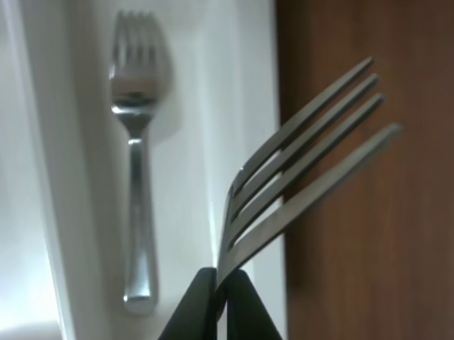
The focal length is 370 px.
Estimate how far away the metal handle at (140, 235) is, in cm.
24.8
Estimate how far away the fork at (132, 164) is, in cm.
23.8
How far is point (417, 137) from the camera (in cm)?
28.9
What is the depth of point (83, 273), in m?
0.214
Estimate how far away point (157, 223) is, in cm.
24.3
